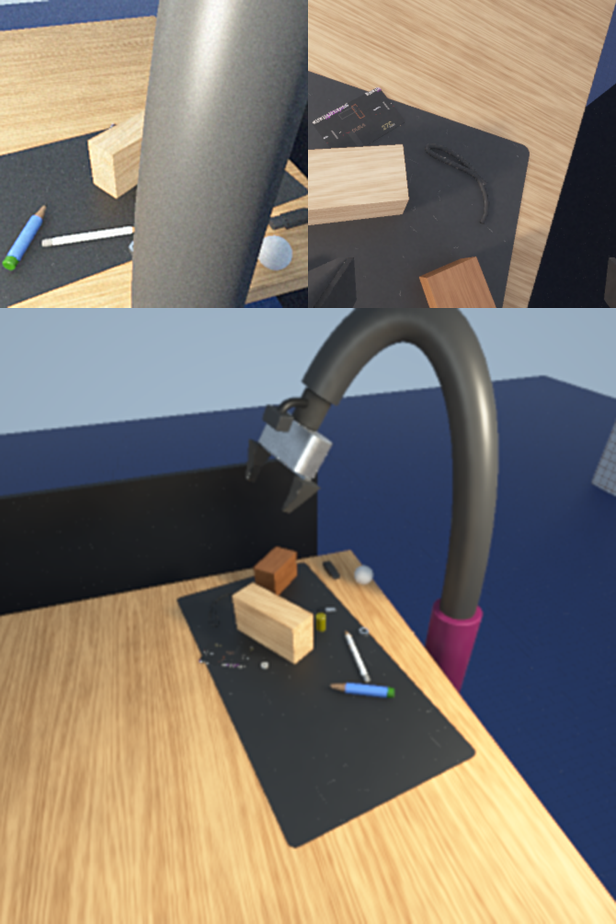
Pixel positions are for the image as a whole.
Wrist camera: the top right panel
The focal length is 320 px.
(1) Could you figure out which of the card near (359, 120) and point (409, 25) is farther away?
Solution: point (409, 25)
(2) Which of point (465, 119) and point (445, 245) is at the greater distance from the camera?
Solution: point (465, 119)
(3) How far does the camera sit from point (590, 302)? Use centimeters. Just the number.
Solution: 65.8
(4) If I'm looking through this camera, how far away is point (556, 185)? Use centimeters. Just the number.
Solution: 39.8
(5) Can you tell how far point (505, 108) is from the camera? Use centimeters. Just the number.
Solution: 41.8
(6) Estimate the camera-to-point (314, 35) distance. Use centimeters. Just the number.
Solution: 38.6
